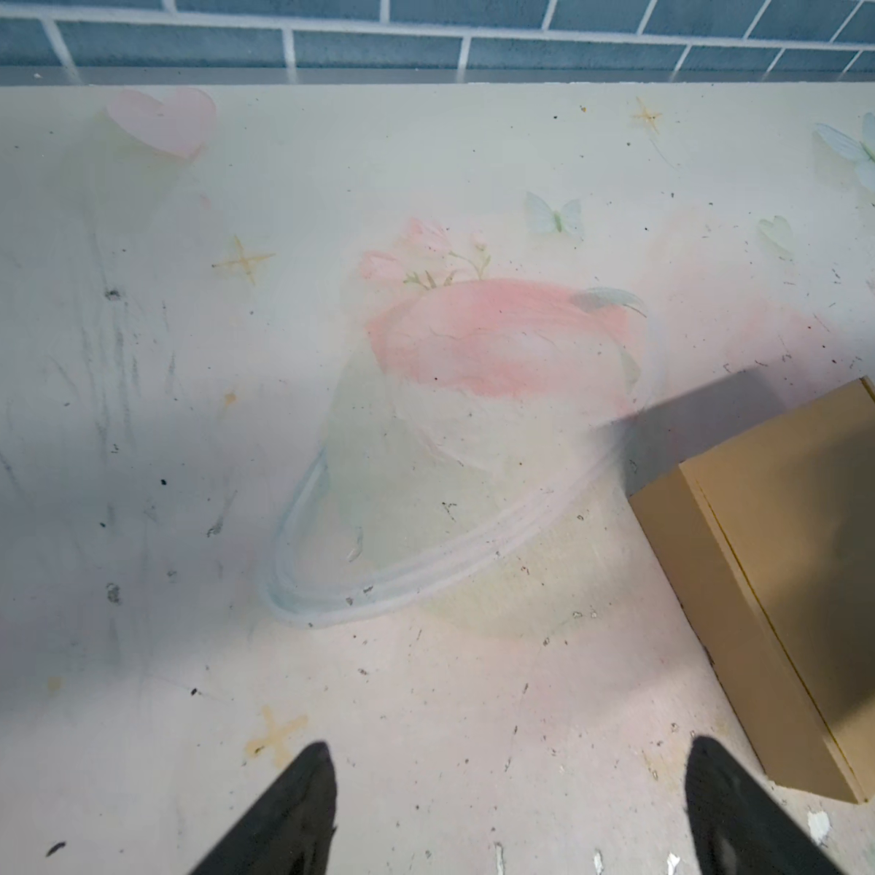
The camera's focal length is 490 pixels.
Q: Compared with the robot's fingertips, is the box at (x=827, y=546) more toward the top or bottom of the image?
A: top
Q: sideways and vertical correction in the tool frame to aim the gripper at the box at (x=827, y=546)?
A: right 15.0 cm, then down 4.8 cm
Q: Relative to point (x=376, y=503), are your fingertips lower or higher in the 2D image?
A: lower
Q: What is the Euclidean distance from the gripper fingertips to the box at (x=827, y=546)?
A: 20.4 cm
